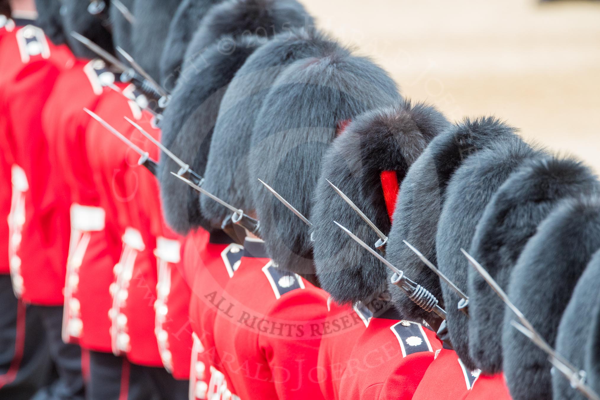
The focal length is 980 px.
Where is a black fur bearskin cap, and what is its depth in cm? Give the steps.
Location: (466, 221)
Edge pixels: (455, 351), (497, 142)
Size in the image = sqrt((497 - 455)**2 + (351 - 142)**2) = 213 px
Real size ~ 34.8 cm
Distance = focal length * real size / size in the image = 980 * 34.8 / 213 = 160.1 cm
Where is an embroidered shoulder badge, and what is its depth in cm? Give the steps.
Location: (282, 279)
Edge pixels: (262, 269), (303, 288)
Size in the image = sqrt((303 - 262)**2 + (288 - 269)**2) = 45 px
Real size ~ 9.8 cm
Distance = focal length * real size / size in the image = 980 * 9.8 / 45 = 213.4 cm
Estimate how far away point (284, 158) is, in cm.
196.3
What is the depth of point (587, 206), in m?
1.443
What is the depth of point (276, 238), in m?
2.013
